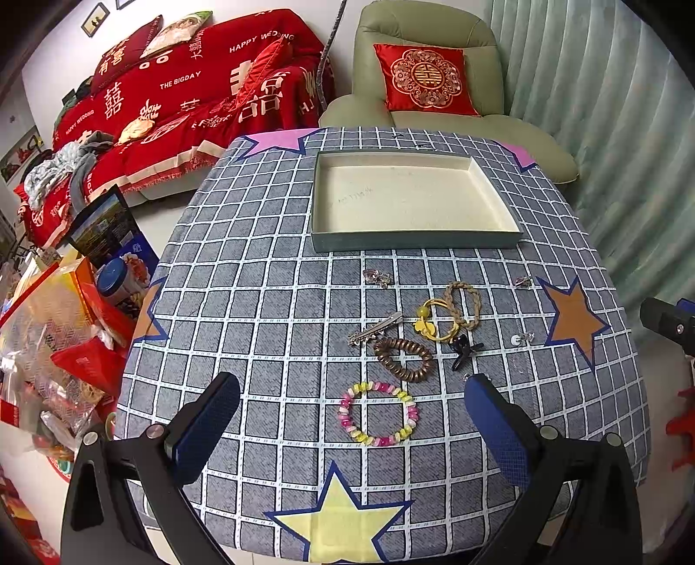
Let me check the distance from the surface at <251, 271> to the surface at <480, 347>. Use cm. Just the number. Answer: 28.6
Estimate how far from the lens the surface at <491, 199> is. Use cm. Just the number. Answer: 39.2
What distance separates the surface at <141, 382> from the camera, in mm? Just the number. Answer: 238
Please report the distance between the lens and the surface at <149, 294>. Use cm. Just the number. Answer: 30.4
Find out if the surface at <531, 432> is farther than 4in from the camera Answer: No.
